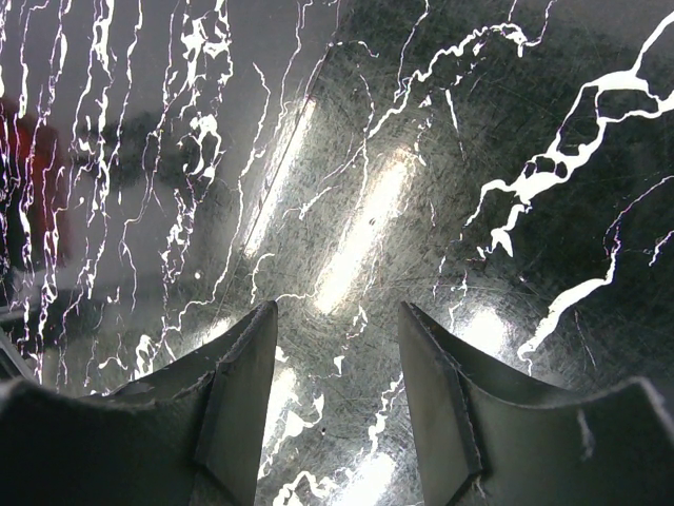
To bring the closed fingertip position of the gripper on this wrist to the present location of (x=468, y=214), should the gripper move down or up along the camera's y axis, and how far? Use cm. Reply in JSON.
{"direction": "up", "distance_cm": 3.9}

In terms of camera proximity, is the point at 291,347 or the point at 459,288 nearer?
the point at 459,288

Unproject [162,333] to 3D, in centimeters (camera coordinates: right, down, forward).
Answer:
(-14.2, 6.1, 32.8)

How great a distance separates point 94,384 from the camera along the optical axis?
0.40 metres

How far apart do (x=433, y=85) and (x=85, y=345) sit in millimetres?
397

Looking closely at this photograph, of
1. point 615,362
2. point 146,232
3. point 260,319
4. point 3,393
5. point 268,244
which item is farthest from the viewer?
point 146,232

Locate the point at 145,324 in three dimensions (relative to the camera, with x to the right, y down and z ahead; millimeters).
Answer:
(-161, 55, 338)

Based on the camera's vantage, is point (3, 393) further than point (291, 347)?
No

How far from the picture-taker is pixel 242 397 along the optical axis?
98 millimetres

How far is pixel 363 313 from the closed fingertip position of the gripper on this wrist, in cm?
7.8

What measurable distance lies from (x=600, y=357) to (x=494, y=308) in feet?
0.15

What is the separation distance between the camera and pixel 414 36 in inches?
7.34

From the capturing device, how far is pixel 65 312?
410 mm

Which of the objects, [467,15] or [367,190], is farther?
[367,190]

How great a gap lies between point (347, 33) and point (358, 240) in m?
0.10

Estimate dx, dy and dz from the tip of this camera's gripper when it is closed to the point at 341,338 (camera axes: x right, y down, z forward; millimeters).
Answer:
(2, 27, 86)

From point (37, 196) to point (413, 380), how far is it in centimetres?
43.6

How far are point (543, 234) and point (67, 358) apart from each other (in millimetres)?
463

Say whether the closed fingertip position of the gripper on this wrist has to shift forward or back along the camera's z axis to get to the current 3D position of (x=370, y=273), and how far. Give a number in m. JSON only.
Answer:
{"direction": "forward", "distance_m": 0.070}

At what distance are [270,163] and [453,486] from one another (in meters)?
0.20

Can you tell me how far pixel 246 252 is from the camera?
26.4cm

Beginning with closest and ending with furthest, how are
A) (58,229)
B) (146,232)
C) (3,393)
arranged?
(3,393) < (146,232) < (58,229)

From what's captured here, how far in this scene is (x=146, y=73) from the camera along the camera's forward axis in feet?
0.94

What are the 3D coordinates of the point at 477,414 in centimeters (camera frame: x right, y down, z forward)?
(2.2, 2.5, 6.6)

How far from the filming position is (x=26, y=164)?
1.321 feet

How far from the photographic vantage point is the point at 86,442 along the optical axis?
45mm

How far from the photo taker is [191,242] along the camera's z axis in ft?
0.96
